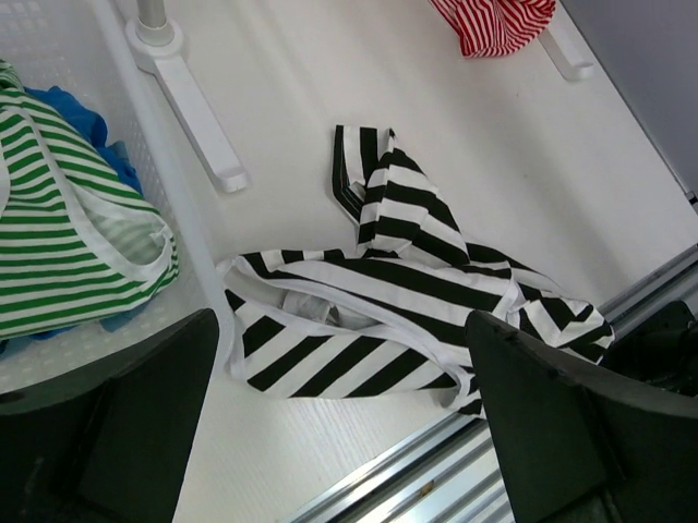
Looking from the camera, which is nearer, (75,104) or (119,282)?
(119,282)

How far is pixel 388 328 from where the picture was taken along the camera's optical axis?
0.396 m

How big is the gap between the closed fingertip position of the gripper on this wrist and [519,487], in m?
0.072

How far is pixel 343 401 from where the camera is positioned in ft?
1.347

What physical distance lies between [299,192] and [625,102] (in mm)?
531

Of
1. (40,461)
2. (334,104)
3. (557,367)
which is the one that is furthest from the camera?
(334,104)

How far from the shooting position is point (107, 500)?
0.267 ft

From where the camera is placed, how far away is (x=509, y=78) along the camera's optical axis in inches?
22.83

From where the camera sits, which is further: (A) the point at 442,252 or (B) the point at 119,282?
(A) the point at 442,252

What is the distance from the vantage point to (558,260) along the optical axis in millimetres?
522

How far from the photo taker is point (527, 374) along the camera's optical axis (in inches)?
3.92

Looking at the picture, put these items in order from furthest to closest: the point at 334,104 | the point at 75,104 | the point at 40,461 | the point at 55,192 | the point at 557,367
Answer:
the point at 334,104, the point at 75,104, the point at 55,192, the point at 557,367, the point at 40,461

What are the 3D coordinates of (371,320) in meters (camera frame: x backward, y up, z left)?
(-0.405, -0.053, -0.020)

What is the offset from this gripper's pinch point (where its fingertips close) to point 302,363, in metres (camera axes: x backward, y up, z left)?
(-0.238, -0.070, 0.042)

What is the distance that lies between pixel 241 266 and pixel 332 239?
0.342 ft

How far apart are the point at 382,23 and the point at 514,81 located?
0.197 m

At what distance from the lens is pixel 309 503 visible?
37.9 cm

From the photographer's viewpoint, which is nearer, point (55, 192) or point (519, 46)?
point (55, 192)

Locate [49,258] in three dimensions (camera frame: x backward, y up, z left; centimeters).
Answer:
(-27.4, 0.4, 19.6)

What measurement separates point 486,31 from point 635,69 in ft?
0.954

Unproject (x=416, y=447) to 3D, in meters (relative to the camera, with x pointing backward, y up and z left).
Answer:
(-0.417, -0.179, -0.064)

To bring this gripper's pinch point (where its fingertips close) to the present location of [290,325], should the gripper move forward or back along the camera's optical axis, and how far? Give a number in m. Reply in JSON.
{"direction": "forward", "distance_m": 0.228}

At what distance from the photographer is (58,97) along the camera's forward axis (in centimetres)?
35.7

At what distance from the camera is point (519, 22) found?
1.898 ft

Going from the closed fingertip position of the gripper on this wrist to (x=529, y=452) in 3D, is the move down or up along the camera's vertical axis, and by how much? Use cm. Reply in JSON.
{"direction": "down", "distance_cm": 2.5}

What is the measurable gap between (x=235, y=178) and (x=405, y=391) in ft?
0.888

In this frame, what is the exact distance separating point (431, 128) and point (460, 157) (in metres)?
0.051
